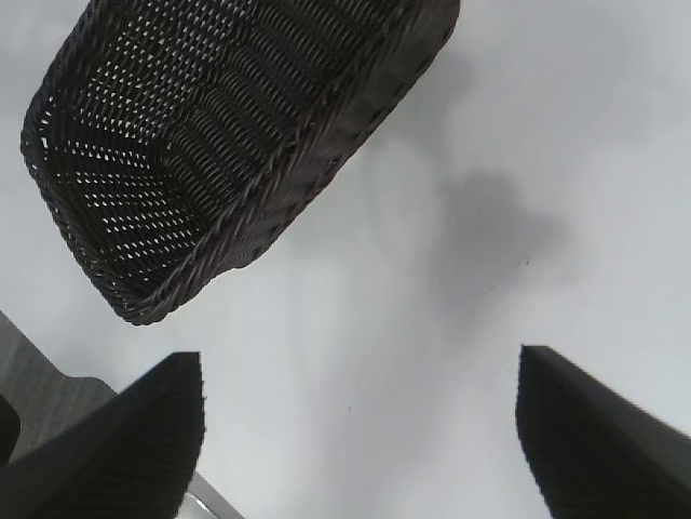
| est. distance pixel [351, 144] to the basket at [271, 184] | 8.3 centimeters |
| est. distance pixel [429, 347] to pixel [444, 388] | 2.5 centimeters |
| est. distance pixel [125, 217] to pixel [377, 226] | 17.1 centimeters |
